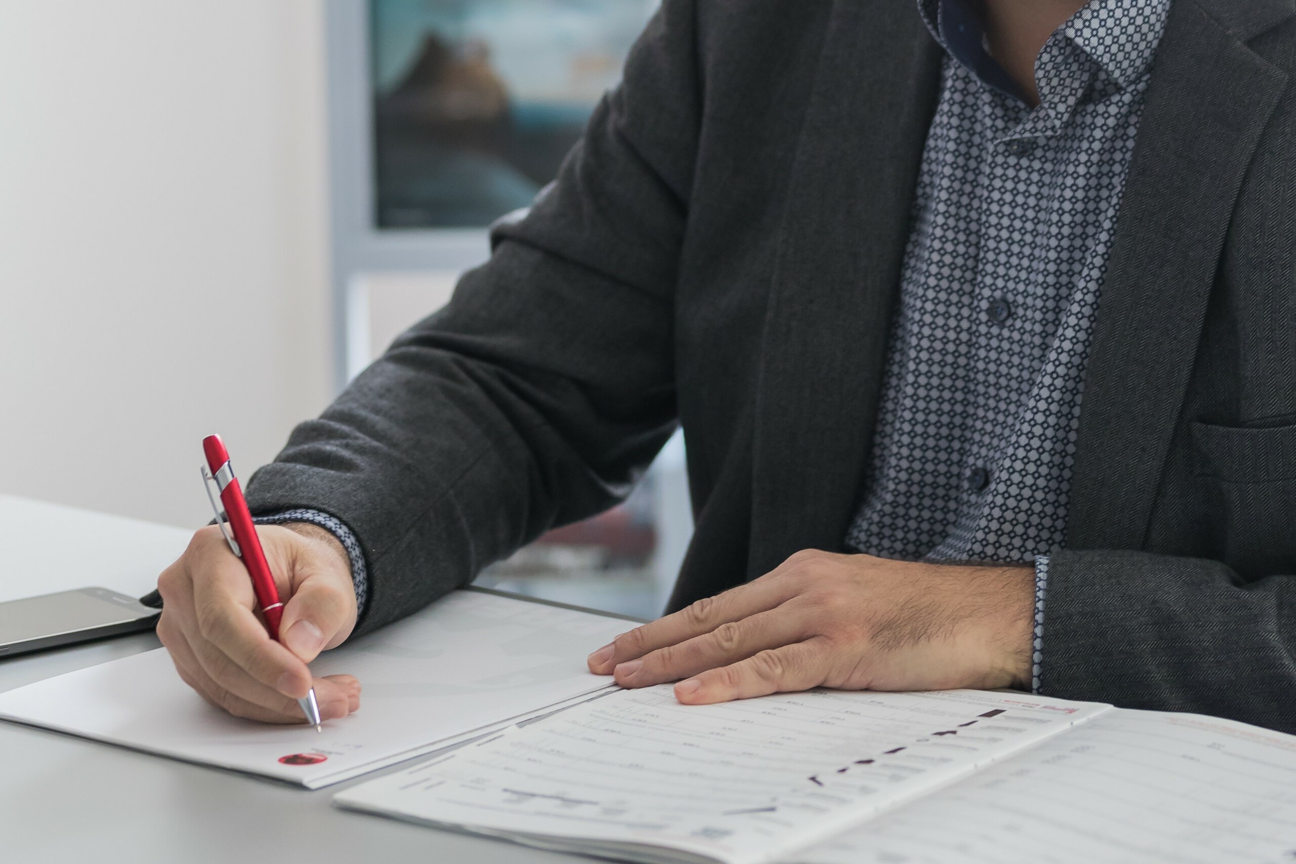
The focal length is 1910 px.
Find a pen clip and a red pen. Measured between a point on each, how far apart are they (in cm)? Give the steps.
Pen clip: at (219, 512), depth ≈ 81.4 cm
Red pen: at (246, 547), depth ≈ 79.9 cm
Offset in the image plane ≈ 2.0 cm
Depth offset = 81.4 − 79.9 = 1.5 cm
Total distance = √(offset in the image plane² + depth offset²) = √(2.0² + 1.5²) = 2.5 cm
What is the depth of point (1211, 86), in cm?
93.9
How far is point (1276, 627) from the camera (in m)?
0.826
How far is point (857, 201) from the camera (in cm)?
105.8
